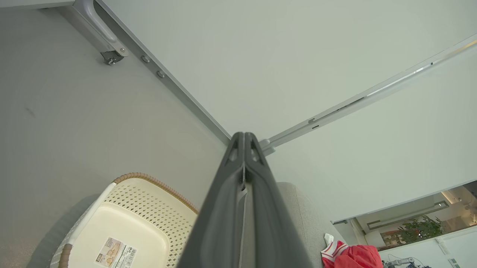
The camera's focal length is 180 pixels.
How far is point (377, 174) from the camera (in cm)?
108.8
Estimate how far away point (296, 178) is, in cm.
115.1
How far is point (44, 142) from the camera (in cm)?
40.2
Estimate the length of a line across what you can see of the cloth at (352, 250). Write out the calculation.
Real size ≈ 17.2 cm
Edge pixels: (321, 250), (377, 250)
Size in pixels = 377 − 321 = 56 px
